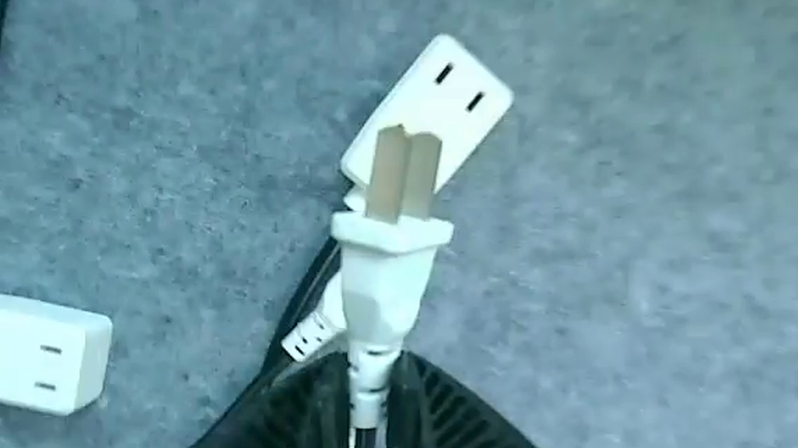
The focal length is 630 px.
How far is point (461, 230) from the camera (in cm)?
19.8
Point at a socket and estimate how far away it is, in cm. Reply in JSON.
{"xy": [433, 109], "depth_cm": 17.2}
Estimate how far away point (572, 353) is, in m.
0.204
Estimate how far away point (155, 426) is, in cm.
20.8
